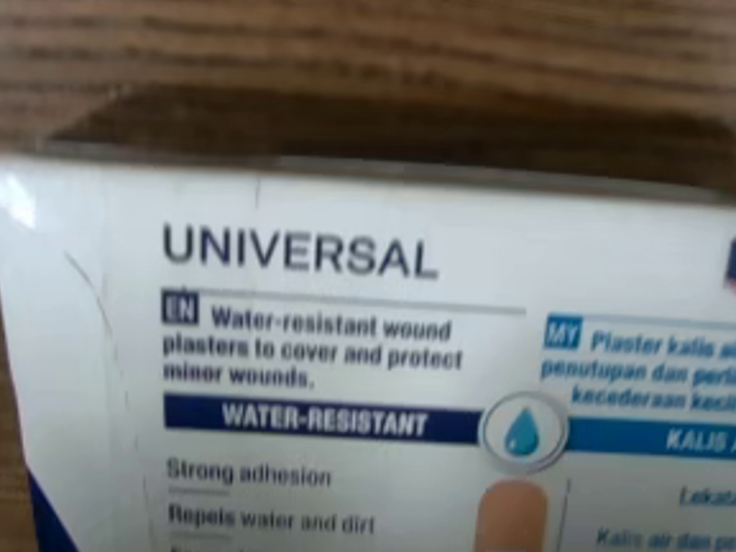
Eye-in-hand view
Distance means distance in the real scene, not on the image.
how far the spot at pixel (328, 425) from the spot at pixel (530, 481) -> Around 19 mm.
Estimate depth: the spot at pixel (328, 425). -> 74 mm, roughly.
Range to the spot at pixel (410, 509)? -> It's about 77 mm away.
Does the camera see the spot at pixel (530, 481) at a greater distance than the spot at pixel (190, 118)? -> No
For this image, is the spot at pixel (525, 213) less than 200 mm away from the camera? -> Yes
